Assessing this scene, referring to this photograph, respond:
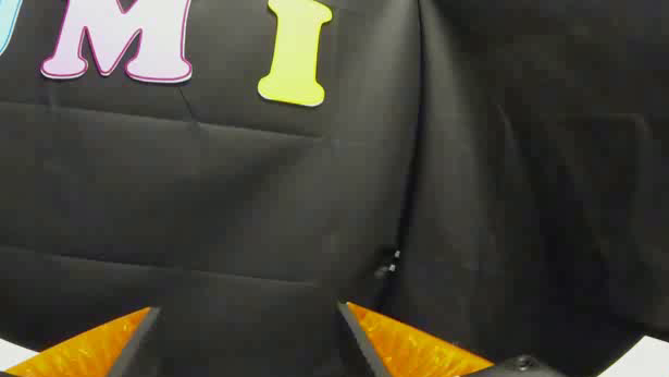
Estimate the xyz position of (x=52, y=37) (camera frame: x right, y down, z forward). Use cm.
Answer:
(-66.3, -42.1, 58.9)

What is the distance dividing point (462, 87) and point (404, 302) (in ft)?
2.233

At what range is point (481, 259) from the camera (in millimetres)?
787

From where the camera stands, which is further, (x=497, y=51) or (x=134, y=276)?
(x=497, y=51)

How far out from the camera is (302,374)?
90.5cm

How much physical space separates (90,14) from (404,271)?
1135mm

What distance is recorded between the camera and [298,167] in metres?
0.861

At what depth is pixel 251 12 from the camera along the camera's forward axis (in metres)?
0.802

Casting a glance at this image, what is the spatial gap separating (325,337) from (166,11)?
107.0 centimetres

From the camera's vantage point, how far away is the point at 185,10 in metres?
0.725

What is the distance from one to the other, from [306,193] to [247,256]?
8.87 inches

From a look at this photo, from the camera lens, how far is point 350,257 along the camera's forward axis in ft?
3.051

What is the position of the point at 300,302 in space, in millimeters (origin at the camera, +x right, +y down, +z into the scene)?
(-75, 337, 878)

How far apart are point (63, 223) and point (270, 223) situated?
1.631 ft

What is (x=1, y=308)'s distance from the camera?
568 mm

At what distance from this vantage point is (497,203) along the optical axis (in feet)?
2.601

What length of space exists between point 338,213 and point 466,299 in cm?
41.1

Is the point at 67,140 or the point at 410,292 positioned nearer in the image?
the point at 67,140

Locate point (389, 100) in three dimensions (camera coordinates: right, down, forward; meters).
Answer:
(0.165, -0.278, 0.979)

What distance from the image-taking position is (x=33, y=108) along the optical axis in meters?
0.587
